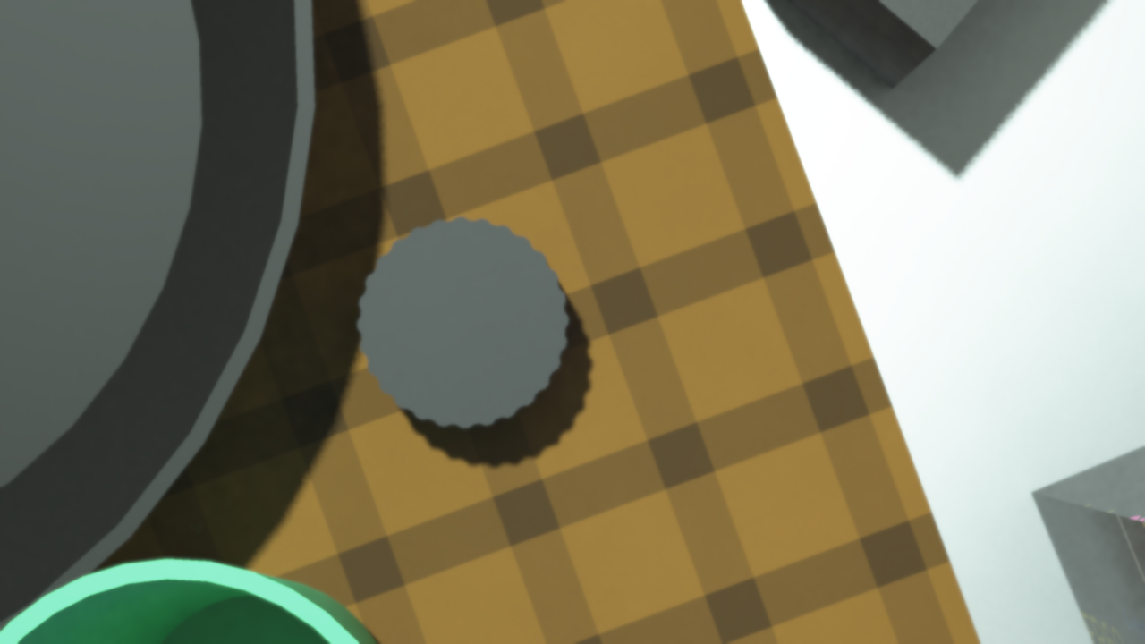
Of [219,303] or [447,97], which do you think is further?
[447,97]

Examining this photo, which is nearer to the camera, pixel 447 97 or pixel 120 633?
pixel 120 633

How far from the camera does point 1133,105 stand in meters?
0.431

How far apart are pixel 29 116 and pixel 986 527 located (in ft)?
0.666

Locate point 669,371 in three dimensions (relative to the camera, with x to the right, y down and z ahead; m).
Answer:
(0.019, 0.010, 0.429)

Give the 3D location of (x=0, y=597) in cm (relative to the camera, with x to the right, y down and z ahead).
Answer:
(-10.2, 4.9, 39.1)

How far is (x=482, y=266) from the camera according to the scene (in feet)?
1.335

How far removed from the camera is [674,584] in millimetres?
428

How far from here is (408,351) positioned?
0.406 m

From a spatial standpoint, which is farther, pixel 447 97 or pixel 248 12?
pixel 447 97

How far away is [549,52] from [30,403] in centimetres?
12.2

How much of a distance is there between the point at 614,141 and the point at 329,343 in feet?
0.224

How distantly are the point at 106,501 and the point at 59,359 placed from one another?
4.4 centimetres

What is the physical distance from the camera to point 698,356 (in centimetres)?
42.9

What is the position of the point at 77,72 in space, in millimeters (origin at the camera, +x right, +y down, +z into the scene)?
(-96, -49, 427)

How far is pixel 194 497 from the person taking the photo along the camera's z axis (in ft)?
1.407

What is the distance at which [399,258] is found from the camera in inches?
16.02

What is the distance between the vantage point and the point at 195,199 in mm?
424

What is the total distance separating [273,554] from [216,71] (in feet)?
0.309

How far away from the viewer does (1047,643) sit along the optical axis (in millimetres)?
428

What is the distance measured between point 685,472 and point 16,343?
0.435 ft
